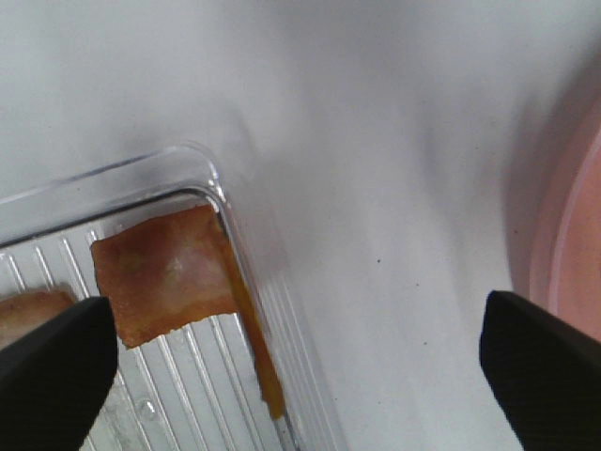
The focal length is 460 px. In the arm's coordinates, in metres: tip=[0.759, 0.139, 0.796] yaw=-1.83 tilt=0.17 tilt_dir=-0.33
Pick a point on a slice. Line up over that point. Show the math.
Slice: at (23, 312)
Where the gripper would land: (294, 254)
Gap right in the picture ≈ -0.102 m
Gap up in the picture ≈ -0.022 m
Picture right, in the arm's axes = (cos(yaw), sin(yaw)) = (cos(-1.83), sin(-1.83)) = (-0.256, -0.967)
Picture up, in the arm's axes = (-sin(yaw), cos(yaw)) = (0.967, -0.256)
Move = gap right × picture right + gap up × picture up = -0.102 × (-0.256, -0.967) + (-0.022) × (0.967, -0.256) = (0.005, 0.104) m
Target = tip + move = (0.759, 0.139) + (0.005, 0.104) = (0.764, 0.243) m
Distance to move = √(0.005² + 0.104²) = 0.104 m
Already lined up (within 0.02 m)? 0.104 ≥ 0.02, so no
